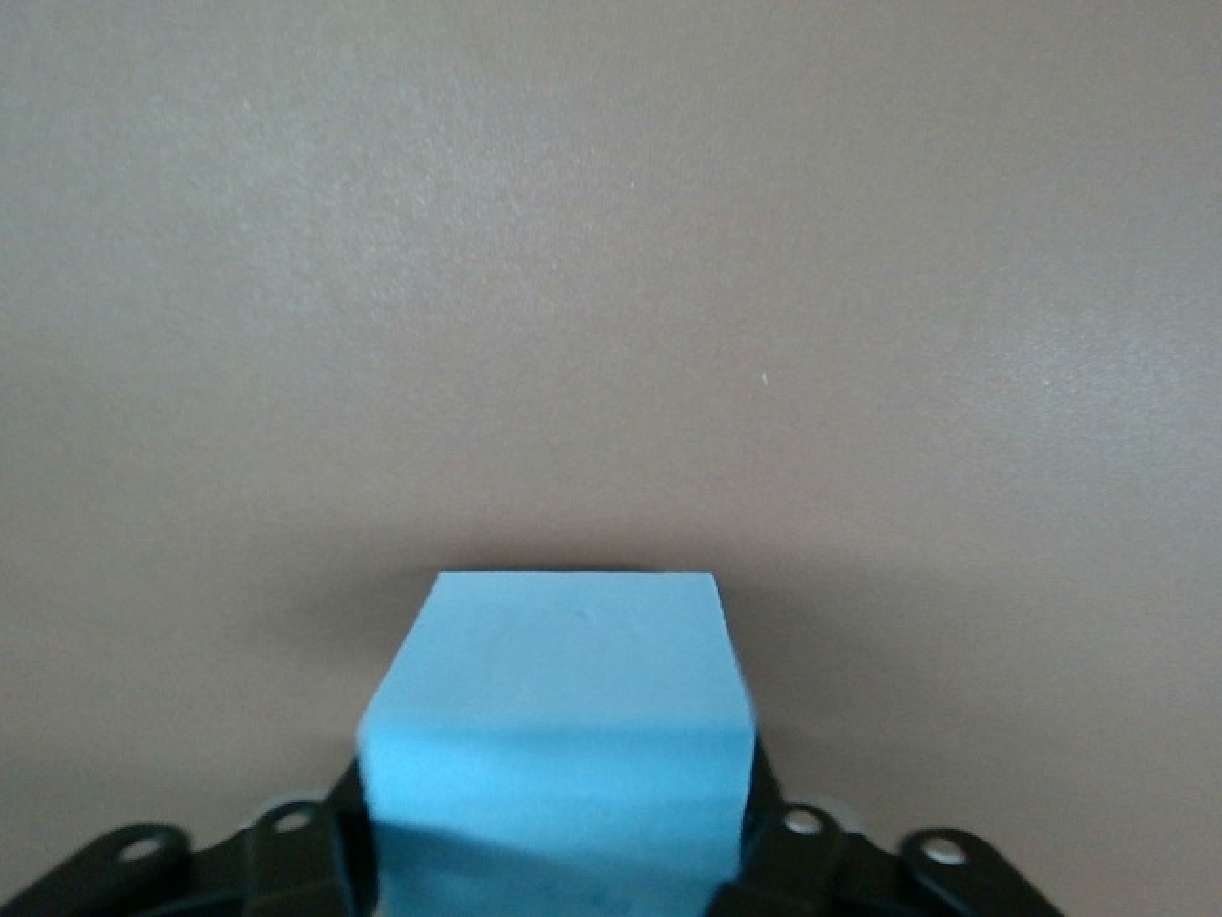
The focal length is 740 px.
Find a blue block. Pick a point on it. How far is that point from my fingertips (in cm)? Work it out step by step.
Where the fingertips would meet: pixel (570, 746), depth: about 16.4 cm
Blue block: pixel (558, 744), depth: about 11.6 cm
Ahead = object depth - fingertip depth = 11.6 - 16.4 = -4.8 cm
Right of the fingertips: about 0.1 cm
Down from the fingertips: about -1.9 cm
Distance = sqrt(ahead^2 + right^2 + down^2) = sqrt((-4.8)^2 + 0.1^2 + (-1.9)^2) = 5.2 cm
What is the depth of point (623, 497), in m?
0.172
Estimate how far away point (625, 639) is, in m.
0.138
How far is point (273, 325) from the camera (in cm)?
16.1
